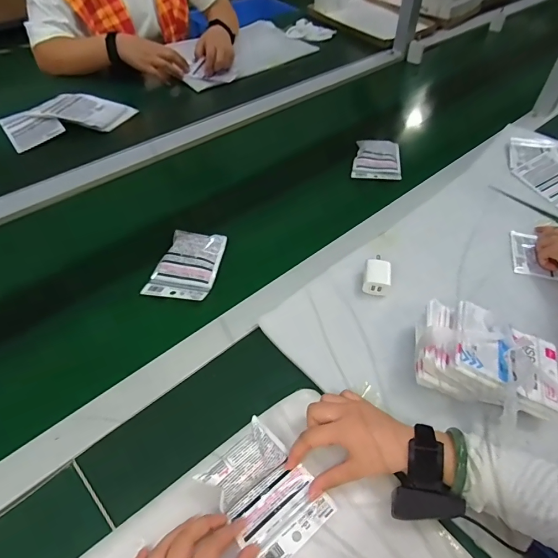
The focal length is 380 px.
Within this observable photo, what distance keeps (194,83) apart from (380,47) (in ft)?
1.86

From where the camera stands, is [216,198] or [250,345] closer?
[250,345]

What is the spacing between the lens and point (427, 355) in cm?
42.9

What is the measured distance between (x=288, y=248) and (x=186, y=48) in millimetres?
732

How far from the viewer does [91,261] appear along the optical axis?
81.5 cm

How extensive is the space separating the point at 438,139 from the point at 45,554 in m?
1.92

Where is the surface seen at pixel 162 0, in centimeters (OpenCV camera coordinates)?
(-29.8, -72.7, 112.8)

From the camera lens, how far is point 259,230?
0.83 metres

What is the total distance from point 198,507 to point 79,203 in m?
0.63

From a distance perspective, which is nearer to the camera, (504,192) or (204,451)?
(204,451)

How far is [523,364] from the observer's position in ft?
1.38

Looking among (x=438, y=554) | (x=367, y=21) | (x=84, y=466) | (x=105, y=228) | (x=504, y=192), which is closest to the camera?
(x=438, y=554)

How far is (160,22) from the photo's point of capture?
114.5 cm

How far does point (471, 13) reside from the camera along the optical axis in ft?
4.24

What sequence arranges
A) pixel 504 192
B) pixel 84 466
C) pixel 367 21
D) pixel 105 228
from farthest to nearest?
pixel 367 21, pixel 105 228, pixel 504 192, pixel 84 466

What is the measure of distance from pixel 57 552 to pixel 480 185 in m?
0.85

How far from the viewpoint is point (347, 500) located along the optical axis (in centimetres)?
38.4

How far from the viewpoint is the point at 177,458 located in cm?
44.0

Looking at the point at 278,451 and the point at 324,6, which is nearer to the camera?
the point at 278,451

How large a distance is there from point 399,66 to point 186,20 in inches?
24.45

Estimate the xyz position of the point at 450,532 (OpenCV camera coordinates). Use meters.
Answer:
(0.180, 0.267, 0.362)

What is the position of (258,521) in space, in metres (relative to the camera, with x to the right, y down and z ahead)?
(-0.021, 0.251, 0.377)

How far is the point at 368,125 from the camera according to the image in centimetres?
149.5
